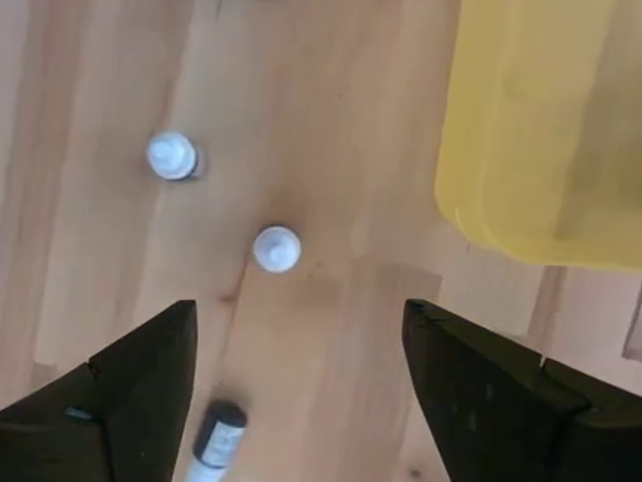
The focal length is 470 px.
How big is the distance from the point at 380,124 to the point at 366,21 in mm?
45

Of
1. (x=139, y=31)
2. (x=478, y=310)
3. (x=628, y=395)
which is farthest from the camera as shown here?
(x=478, y=310)

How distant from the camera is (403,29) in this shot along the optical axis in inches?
8.37

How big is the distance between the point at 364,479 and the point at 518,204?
5.73 inches

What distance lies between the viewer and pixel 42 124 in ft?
0.658

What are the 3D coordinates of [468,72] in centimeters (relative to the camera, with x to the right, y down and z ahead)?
(6.4, -7.4, 21.6)

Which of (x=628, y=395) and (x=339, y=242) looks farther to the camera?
(x=339, y=242)

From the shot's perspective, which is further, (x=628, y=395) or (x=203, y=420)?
(x=203, y=420)

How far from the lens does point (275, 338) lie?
217 millimetres

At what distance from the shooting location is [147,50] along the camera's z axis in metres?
0.203

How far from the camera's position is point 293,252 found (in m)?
0.177

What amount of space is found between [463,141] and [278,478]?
177 mm

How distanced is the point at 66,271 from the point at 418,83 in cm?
18.0

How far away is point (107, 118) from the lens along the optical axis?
0.667 feet

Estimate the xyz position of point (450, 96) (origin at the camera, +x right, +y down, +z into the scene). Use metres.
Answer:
(0.056, -0.063, 0.216)

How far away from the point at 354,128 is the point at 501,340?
0.142 metres

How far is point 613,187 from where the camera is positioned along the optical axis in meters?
0.225

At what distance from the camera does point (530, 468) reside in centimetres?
7.0

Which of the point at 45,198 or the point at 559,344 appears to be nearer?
the point at 45,198

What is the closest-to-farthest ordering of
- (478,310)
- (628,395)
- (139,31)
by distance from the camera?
(628,395), (139,31), (478,310)

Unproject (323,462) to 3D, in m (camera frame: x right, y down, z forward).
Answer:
(0.001, 0.104, 0.223)

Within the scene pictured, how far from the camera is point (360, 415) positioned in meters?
0.223

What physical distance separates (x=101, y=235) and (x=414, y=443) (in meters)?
0.175
